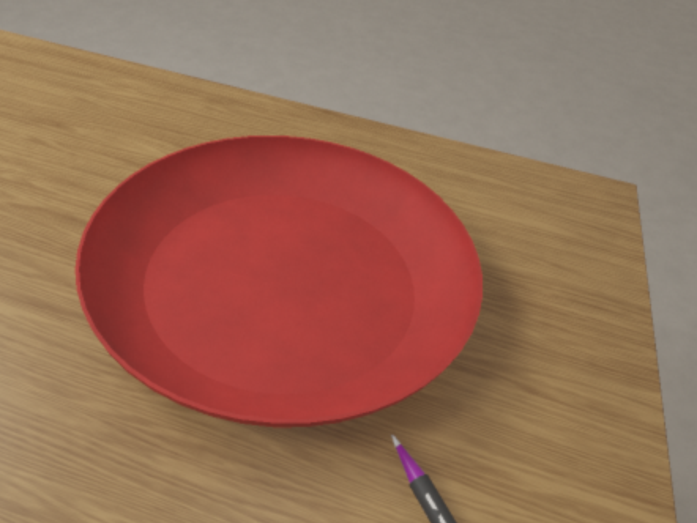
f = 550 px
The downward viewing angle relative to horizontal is 44 deg.
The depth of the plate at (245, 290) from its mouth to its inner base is 3cm.
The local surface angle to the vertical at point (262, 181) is 61 deg.
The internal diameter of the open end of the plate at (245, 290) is 27cm.
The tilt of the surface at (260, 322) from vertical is 90 deg.
